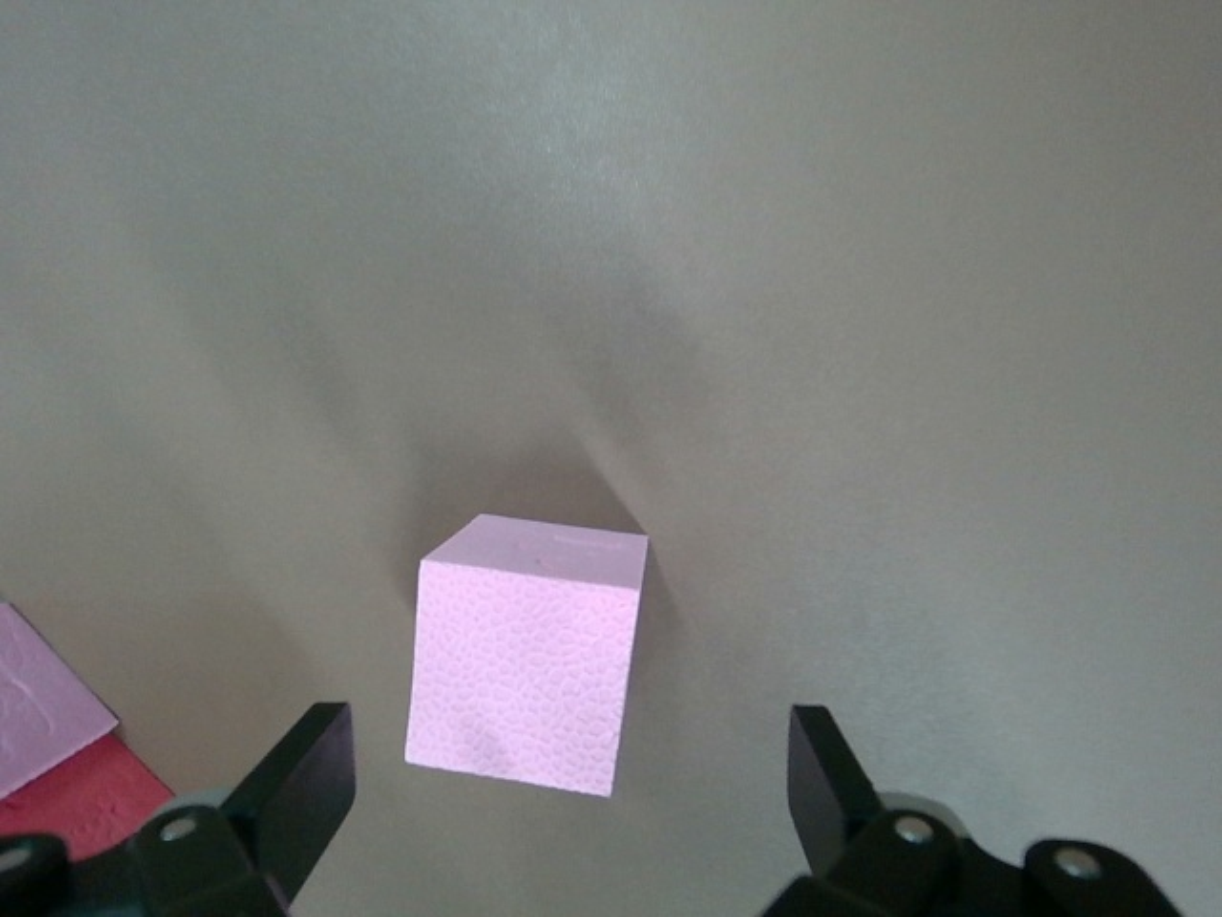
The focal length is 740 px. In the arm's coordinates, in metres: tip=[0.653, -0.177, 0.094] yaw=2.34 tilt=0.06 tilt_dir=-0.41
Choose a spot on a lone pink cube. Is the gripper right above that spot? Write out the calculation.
Lone pink cube: at (520, 656)
Spot straight below the gripper: (587, 680)
Offset right in the image ≈ -0.018 m
Offset up in the image ≈ 0.007 m
Image right, in the arm's axes = (cos(yaw), sin(yaw)) = (cos(2.34), sin(2.34)) = (-0.696, 0.718)
Image up, in the arm's axes = (-sin(yaw), cos(yaw)) = (-0.718, -0.696)
Move = offset right * image right + offset up * image up = -0.018 * (-0.696, 0.718) + 0.007 * (-0.718, -0.696) = (0.008, -0.018) m
Goal = tip + move = (0.653, -0.177) + (0.008, -0.018) = (0.661, -0.195) m
Distance to move = sqrt(0.008^2 + (-0.018)^2) = 0.01970 m
Lined up (within 0.02 m)? 0.01970 < 0.02, so yes
